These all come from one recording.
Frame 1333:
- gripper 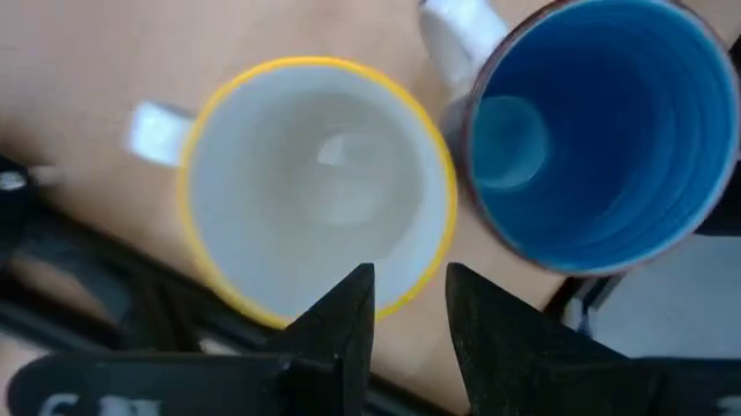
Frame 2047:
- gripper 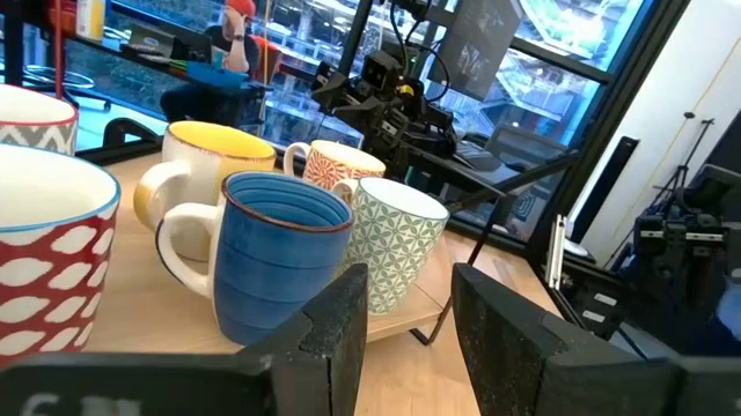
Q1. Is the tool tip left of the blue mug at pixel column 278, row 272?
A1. No

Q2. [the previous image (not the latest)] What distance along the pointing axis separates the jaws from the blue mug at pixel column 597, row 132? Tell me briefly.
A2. It's 0.074 m.

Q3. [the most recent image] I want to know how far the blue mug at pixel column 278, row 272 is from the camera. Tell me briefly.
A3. That's 0.225 m.

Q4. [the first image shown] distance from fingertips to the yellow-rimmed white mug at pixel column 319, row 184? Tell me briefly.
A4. Something like 0.109 m.

